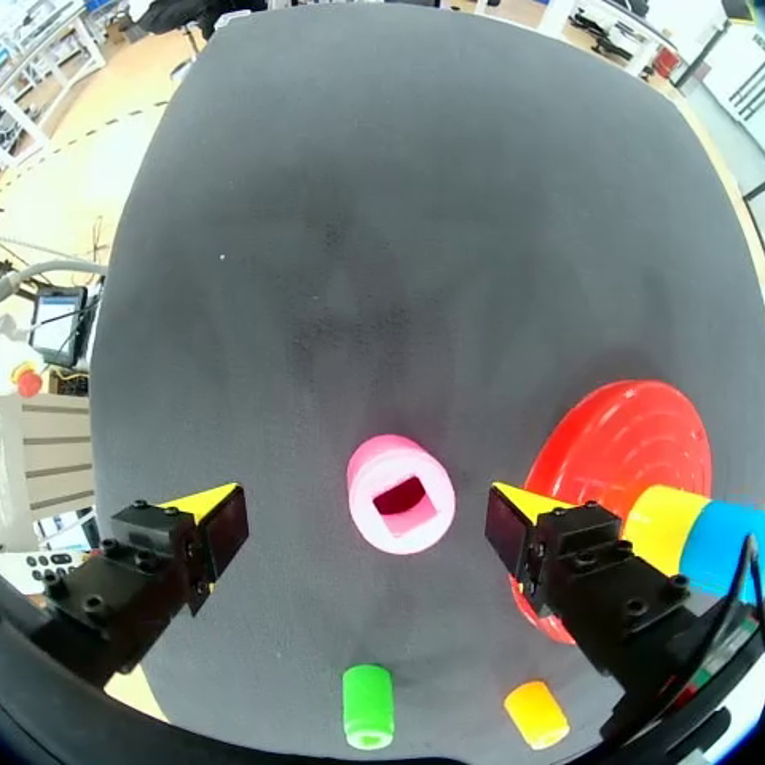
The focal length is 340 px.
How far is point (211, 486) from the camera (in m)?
0.15
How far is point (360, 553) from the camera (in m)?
0.15
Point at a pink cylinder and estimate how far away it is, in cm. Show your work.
Position in the image: (402, 501)
Edge pixels: (349, 494), (453, 494)
Size in the image = 453 - 349 = 104 px
True size ≈ 3.3 cm
Distance from the camera = focal length * true size / size in the image = 340 * 3.3 / 104 = 10.8 cm
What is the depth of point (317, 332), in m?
0.16
